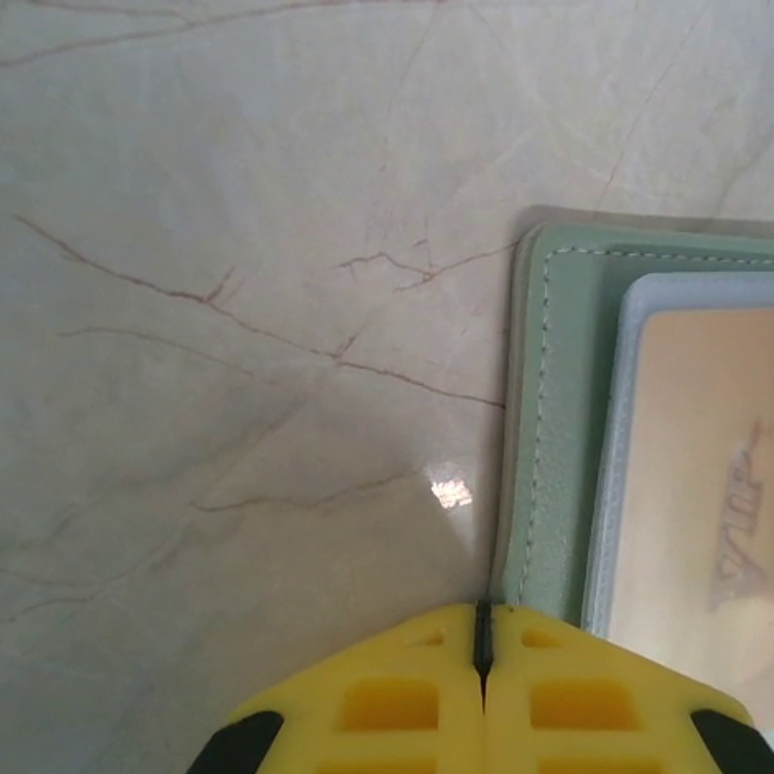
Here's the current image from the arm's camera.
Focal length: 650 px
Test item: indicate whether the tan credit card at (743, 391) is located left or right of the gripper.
Confirmed: right.
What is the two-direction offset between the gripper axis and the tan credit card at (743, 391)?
Move 41 millimeters to the right and 29 millimeters up.
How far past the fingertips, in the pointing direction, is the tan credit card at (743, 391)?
24 millimeters from the fingertips.
